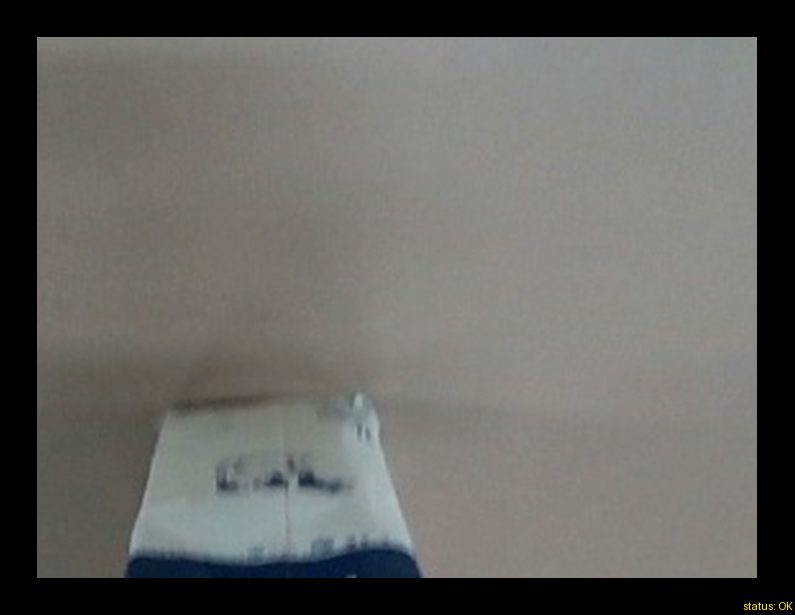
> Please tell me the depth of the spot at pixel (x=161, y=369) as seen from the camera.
13.2 inches
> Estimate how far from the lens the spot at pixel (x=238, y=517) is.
10.0 inches
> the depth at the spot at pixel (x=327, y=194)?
12.7 inches
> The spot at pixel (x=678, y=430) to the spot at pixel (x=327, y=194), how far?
6.1 inches
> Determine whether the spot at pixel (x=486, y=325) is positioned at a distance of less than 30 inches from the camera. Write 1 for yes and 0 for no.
1
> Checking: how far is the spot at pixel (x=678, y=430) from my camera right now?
14.3 inches
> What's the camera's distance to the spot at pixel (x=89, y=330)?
12.9 inches
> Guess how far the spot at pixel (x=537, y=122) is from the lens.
12.7 inches
